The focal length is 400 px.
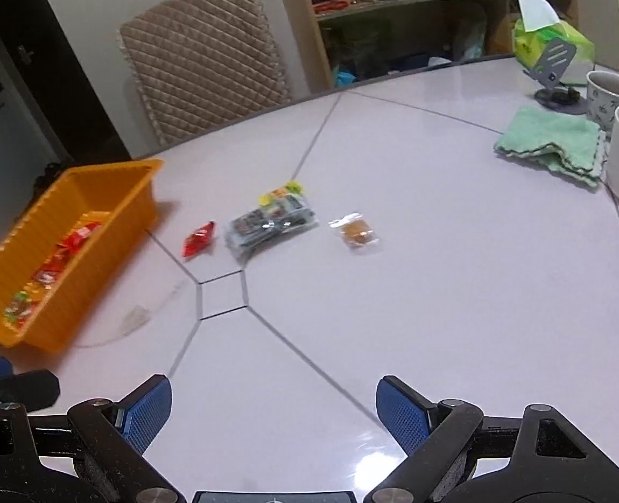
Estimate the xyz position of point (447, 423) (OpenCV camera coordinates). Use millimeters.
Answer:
(32, 38, 82)

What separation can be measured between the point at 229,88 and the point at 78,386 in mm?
1020

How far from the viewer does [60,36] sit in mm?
2206

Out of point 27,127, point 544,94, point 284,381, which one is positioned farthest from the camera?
point 27,127

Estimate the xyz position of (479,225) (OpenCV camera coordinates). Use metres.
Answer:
(0.157, -0.026, 0.348)

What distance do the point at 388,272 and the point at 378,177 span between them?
0.455 feet

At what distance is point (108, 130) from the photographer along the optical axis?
9.063 ft

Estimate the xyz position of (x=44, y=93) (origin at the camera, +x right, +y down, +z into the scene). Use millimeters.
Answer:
(-2014, -1290, 2458)

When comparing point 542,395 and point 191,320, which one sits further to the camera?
point 191,320

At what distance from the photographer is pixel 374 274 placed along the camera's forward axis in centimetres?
33.6

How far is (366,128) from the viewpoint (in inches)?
20.32

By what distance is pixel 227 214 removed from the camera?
1.465 feet

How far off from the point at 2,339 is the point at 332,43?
4.262 ft

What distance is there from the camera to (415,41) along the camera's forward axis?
4.281ft

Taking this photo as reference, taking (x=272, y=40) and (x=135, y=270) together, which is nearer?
(x=135, y=270)

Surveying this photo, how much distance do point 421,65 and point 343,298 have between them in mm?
1095

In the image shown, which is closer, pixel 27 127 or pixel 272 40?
pixel 272 40

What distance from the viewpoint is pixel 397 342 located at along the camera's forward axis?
0.938 ft

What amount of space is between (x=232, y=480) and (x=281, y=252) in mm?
213

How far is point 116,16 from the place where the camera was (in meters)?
1.081

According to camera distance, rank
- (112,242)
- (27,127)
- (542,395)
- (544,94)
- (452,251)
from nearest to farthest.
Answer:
(542,395) < (452,251) < (112,242) < (544,94) < (27,127)

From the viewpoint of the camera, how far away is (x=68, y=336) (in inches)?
14.37

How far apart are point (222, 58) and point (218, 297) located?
0.953m
